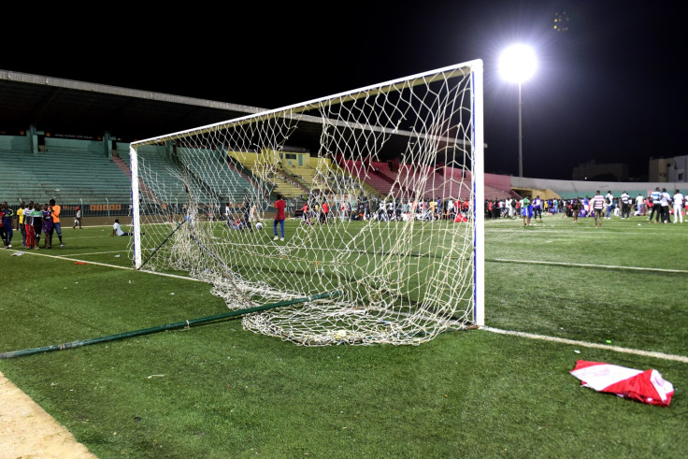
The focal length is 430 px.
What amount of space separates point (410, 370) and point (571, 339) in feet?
5.11

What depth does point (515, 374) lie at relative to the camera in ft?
9.56

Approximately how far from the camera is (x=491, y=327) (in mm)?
3998

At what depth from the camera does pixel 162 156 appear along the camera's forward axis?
11.7 meters

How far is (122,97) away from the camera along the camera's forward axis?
91.7 feet

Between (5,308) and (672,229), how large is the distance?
19.4 meters

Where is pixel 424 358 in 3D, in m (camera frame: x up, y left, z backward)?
(-1.00, -0.62, -3.28)

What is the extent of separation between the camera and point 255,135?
25.2m

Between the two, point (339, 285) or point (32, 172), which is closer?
point (339, 285)

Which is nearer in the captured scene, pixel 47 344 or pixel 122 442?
pixel 122 442

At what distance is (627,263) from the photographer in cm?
772

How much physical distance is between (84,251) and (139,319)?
8678 millimetres

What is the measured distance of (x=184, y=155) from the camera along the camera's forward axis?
11680 millimetres

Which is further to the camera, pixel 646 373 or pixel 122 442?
pixel 646 373

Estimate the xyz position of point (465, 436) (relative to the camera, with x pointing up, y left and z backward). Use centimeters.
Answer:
(-106, -62, -217)

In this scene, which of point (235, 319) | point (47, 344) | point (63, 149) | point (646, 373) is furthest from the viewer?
point (63, 149)

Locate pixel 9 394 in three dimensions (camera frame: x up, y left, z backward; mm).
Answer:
(-1076, 2173, -2768)

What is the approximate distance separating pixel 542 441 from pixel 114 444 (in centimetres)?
217

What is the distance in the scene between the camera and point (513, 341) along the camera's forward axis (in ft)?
11.7

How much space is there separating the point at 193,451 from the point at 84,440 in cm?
61

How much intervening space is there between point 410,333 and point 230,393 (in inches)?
69.1

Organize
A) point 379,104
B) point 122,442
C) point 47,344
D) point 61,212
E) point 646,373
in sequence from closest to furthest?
point 122,442 < point 646,373 < point 47,344 < point 379,104 < point 61,212

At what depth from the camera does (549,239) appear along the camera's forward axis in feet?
42.5
